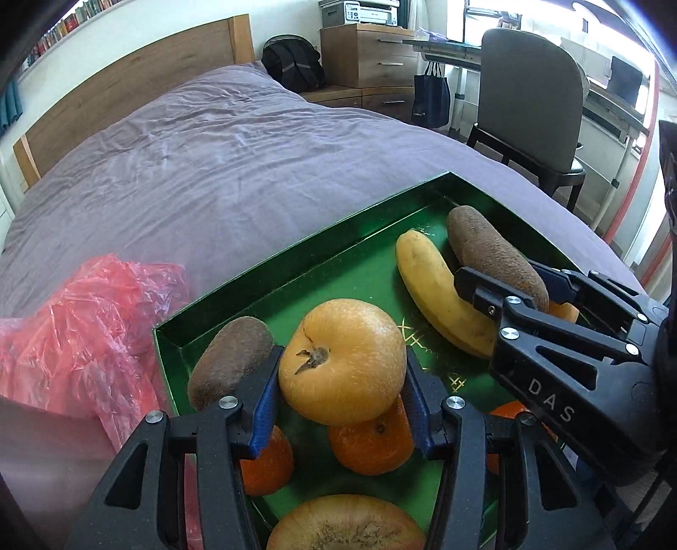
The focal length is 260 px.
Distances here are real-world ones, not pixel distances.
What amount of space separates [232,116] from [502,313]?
2.670ft

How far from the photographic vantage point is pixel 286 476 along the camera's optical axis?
0.329 feet

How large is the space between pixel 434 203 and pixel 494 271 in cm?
13.3

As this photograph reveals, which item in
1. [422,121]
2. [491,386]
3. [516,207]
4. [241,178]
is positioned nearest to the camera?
[491,386]

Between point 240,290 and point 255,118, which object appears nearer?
point 240,290

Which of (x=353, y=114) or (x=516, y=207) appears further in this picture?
(x=353, y=114)

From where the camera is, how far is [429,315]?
0.156 m

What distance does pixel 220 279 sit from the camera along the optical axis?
7.67 inches

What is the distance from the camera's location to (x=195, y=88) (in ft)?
2.399

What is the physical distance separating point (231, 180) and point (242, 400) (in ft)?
0.979

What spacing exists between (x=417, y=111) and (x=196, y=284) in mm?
1470

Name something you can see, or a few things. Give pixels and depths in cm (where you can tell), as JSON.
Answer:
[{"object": "green tray", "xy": [313, 250], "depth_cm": 19.1}, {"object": "yellow-orange apple", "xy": [341, 360], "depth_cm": 8.9}, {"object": "purple bed", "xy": [212, 169], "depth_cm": 32.8}, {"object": "banana", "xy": [436, 296], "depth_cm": 15.2}, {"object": "crumpled red plastic bag", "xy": [76, 330]}]

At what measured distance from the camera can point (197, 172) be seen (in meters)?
0.331

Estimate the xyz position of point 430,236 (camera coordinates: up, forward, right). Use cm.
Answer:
(4.4, 21.9, 8.1)

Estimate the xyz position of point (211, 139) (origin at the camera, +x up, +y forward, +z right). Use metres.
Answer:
(0.303, 0.425, -0.263)

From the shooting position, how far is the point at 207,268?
203mm

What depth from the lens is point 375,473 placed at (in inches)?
3.85

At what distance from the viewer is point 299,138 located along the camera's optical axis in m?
0.382
